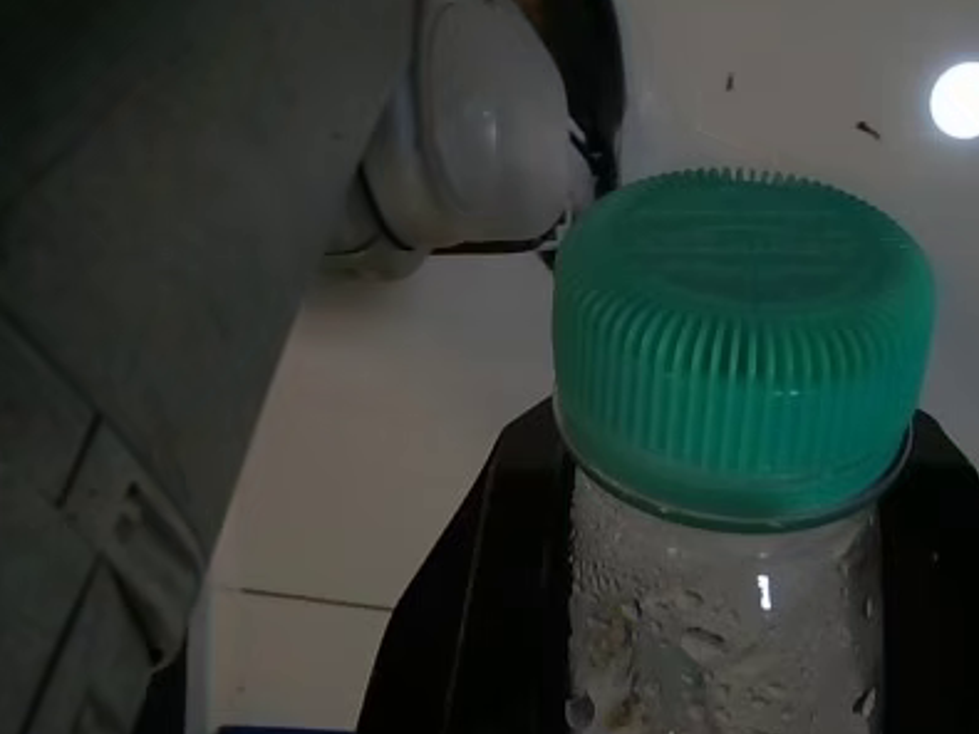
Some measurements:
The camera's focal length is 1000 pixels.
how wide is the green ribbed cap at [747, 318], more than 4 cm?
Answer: Nope.
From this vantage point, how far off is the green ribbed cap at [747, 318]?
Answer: About 6.7 cm.
